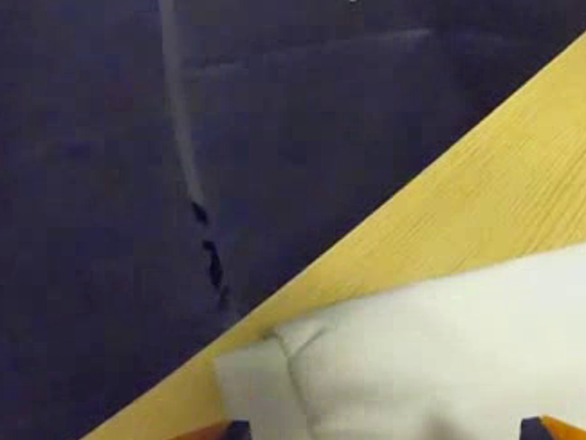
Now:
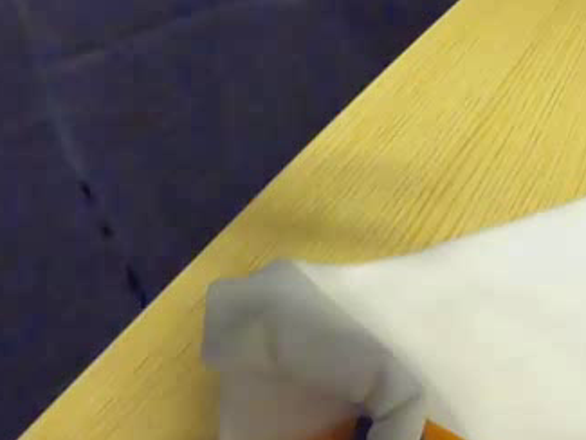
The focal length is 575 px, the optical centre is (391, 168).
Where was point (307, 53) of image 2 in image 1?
[413, 91]
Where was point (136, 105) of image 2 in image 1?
[256, 119]
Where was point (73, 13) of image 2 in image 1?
[215, 26]
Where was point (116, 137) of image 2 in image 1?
[233, 146]
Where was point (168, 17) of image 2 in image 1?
[298, 42]
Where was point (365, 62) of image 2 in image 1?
[461, 105]
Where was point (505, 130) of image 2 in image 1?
out of view
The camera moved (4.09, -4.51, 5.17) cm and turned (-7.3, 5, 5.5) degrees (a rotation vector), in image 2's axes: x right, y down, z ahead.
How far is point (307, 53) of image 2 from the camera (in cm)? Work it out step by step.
Same point in image 1: (413, 91)
Lens distortion: too large to triangulate
Estimated depth ≈ 56.2 cm
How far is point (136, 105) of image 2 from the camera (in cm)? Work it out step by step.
Same point in image 1: (256, 119)
Lens distortion: too large to triangulate
Estimated depth ≈ 48.1 cm
